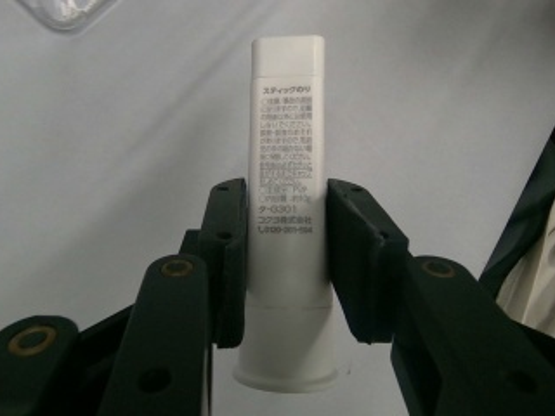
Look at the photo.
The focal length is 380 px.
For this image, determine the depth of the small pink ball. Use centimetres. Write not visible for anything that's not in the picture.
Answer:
not visible
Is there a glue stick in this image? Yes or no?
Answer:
Yes.
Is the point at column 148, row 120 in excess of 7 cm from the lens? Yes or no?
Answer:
Yes.
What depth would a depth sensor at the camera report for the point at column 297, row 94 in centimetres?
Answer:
Roughly 9.1 cm.
